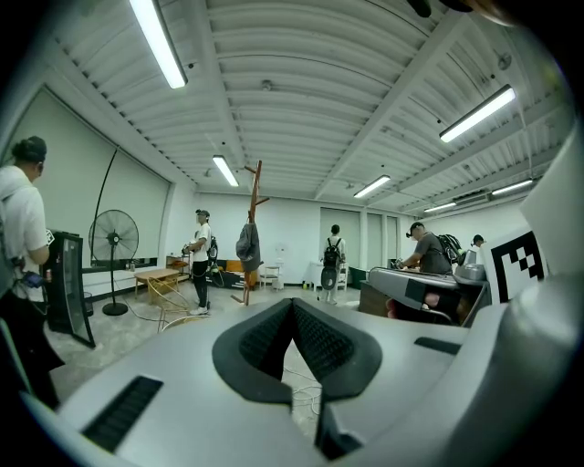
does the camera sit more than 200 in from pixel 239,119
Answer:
No
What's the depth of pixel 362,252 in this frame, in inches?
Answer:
222.7 in
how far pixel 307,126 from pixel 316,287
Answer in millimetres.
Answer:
4870 mm
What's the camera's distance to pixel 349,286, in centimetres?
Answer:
522.6 cm
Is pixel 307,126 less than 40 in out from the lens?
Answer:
No
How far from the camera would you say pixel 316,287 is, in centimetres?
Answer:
482.9 cm
